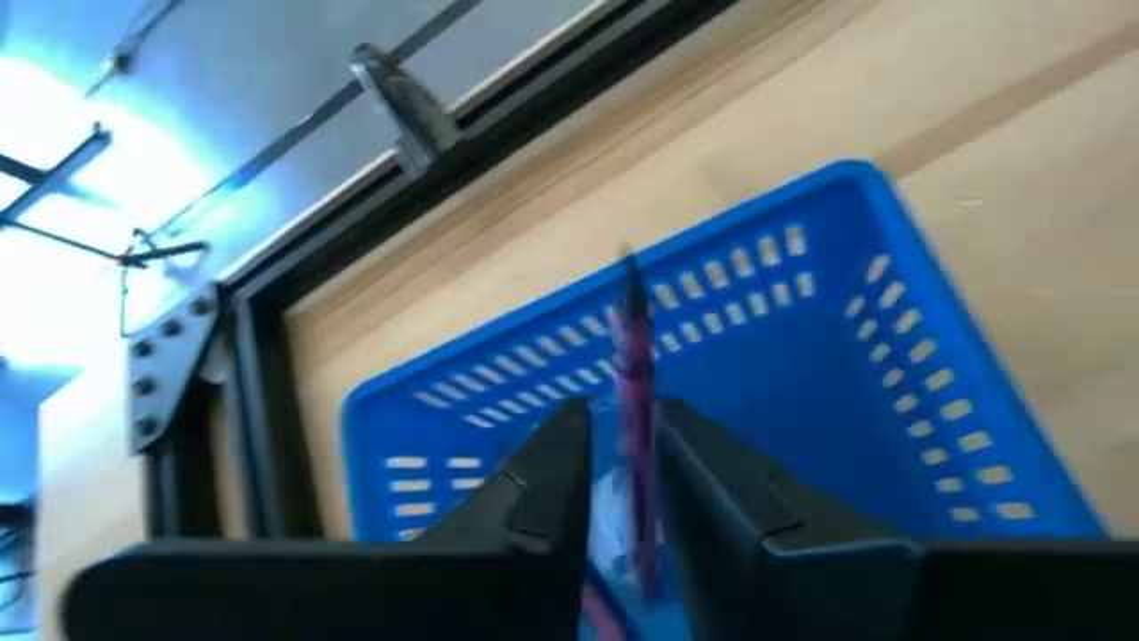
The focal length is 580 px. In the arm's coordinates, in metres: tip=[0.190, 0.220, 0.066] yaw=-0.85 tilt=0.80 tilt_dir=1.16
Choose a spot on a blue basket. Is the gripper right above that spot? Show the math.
Blue basket: pixel (837, 321)
Going straight down, the gripper lands at: (708, 470)
Gap right in the image ≈ 0.042 m
Gap up in the image ≈ 0.037 m
Image right, in the arm's axes = (cos(yaw), sin(yaw)) = (cos(-0.85), sin(-0.85)) = (0.660, -0.751)
Image up, in the arm's axes = (-sin(yaw), cos(yaw)) = (0.751, 0.660)
Move = gap right * image right + gap up * image up = 0.042 * (0.660, -0.751) + 0.037 * (0.751, 0.660) = (0.056, -0.007) m
Goal = tip + move = (0.190, 0.220) + (0.056, -0.007) = (0.246, 0.213) m
Distance to move = sqrt(0.056^2 + (-0.007)^2) = 0.056 m
Lined up (within 0.02 m)? 0.056 >= 0.02, so no
